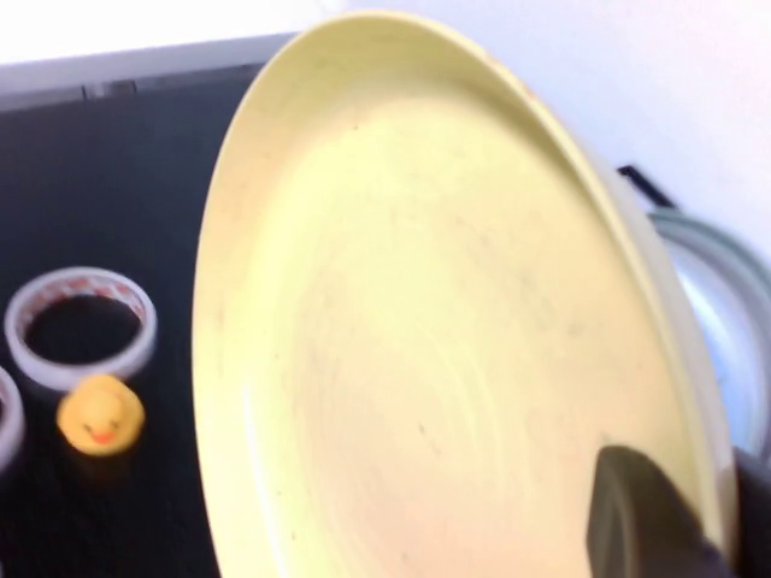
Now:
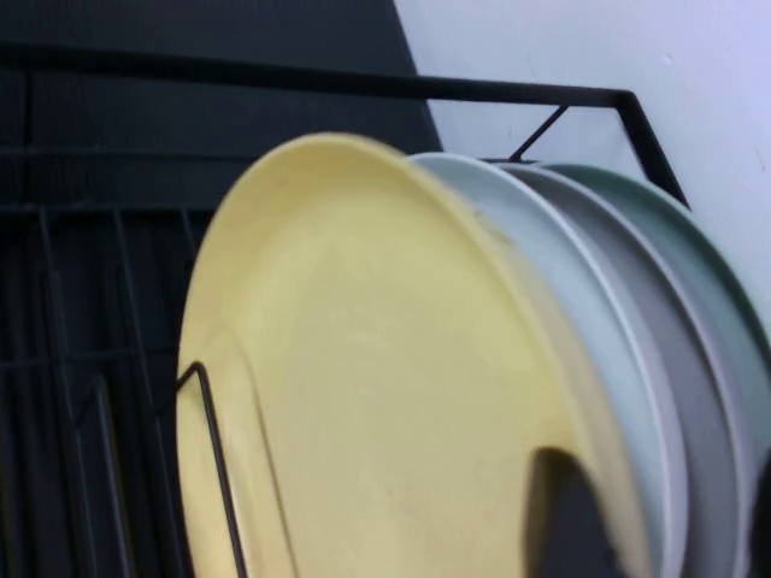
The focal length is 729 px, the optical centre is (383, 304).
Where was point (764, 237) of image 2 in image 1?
[762, 213]
